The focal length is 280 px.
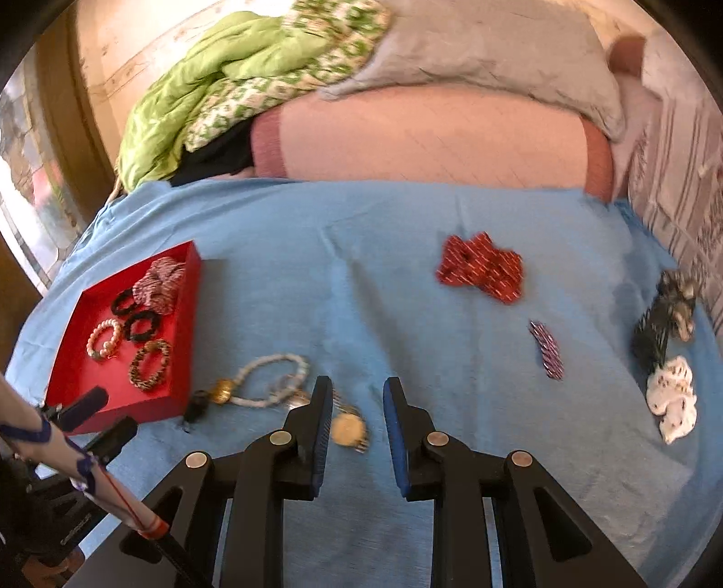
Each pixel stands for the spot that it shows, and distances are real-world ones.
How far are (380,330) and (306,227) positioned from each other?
20.8 centimetres

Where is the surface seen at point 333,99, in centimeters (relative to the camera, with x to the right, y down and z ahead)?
(-5.1, -38.0, 44.6)

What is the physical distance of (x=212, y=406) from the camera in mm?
199

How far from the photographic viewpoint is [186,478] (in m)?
0.050

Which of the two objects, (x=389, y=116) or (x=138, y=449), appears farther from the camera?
(x=389, y=116)

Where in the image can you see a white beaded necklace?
[269,378]

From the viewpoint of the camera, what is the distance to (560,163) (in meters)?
0.405

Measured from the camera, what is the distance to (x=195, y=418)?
0.189 meters

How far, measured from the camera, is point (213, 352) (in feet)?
0.785

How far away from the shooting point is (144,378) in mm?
215

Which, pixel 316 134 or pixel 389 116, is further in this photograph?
pixel 316 134

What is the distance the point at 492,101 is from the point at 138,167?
830 millimetres

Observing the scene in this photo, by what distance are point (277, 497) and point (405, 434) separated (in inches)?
1.71

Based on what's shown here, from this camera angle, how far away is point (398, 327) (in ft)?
0.800

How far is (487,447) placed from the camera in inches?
6.34

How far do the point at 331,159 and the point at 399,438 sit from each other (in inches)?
20.83

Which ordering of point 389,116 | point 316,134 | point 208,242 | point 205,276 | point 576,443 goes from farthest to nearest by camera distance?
point 316,134 > point 389,116 > point 208,242 > point 205,276 > point 576,443

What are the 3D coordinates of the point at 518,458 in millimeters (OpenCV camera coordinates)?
(47, 47, 62)

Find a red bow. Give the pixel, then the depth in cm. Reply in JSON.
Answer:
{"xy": [481, 267], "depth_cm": 24.4}
